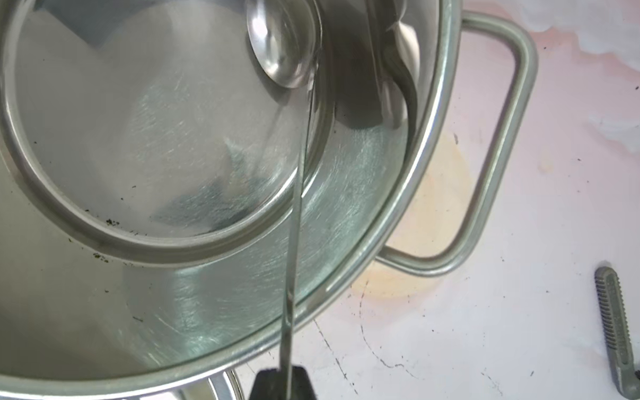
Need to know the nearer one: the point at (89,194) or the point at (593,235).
The point at (89,194)
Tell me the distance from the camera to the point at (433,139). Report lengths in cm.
13.9 cm
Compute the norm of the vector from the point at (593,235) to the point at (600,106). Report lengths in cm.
11.3 cm
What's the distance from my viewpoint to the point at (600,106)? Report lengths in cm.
36.3 cm
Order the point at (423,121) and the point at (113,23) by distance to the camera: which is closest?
The point at (423,121)
